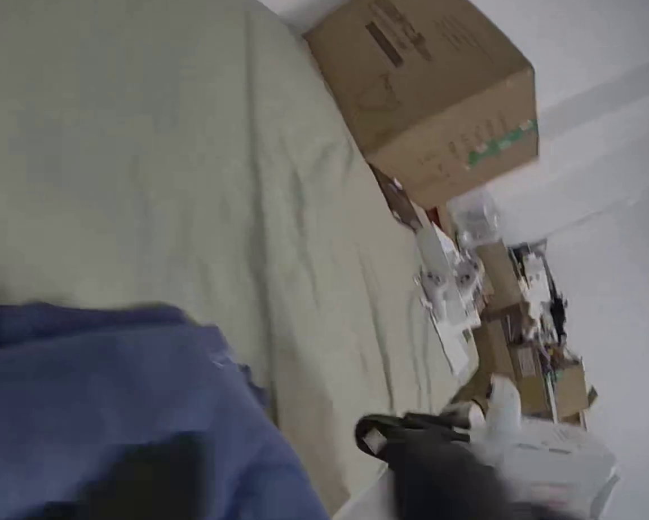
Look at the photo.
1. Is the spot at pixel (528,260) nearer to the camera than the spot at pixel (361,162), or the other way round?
The spot at pixel (361,162)
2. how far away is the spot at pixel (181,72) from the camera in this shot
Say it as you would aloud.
Three hundred thirty millimetres
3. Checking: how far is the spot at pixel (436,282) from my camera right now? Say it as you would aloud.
Seven hundred fifty-five millimetres
